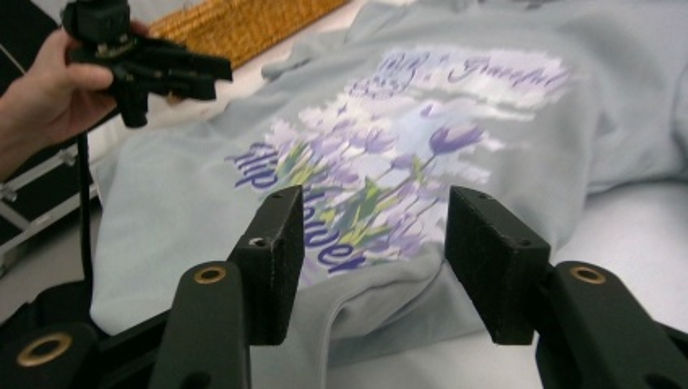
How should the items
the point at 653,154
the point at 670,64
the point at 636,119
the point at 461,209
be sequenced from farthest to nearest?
the point at 670,64 > the point at 636,119 > the point at 653,154 > the point at 461,209

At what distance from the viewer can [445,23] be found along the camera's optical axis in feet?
1.265

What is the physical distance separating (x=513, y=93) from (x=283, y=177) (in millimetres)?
176

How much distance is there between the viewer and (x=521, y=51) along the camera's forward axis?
28.7 cm

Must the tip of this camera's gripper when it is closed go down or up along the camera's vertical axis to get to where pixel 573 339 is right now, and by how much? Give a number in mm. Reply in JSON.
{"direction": "down", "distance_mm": 18}

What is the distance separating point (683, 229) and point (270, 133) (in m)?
0.282

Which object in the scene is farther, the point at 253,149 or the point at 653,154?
the point at 253,149

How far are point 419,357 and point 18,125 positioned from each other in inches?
15.68

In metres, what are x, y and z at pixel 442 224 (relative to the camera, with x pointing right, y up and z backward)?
(0.050, -0.016, -0.181)

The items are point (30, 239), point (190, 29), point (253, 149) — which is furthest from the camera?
point (30, 239)

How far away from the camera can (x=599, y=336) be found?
0.054 m

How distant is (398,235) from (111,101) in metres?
0.324

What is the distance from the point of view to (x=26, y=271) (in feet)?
5.387

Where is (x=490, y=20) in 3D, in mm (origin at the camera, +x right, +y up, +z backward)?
(148, 174, -352)

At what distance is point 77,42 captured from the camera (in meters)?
0.320

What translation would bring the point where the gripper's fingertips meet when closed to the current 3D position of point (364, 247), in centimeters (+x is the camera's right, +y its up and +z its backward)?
(0.2, -2.2, -7.5)

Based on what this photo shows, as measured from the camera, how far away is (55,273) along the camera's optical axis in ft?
5.074

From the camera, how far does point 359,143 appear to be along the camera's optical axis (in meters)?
0.267

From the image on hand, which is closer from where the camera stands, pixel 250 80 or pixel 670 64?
pixel 670 64

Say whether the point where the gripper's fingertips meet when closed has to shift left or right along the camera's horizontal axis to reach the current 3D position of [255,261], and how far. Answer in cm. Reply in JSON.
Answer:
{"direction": "left", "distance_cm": 2.7}

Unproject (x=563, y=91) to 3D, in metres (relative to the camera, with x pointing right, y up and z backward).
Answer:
(0.146, 0.067, -0.232)

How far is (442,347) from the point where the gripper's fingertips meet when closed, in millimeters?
69

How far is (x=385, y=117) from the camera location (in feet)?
0.927

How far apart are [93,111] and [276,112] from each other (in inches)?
7.11

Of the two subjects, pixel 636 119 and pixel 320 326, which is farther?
pixel 636 119

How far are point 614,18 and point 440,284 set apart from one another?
0.907ft

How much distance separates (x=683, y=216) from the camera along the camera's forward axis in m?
0.146
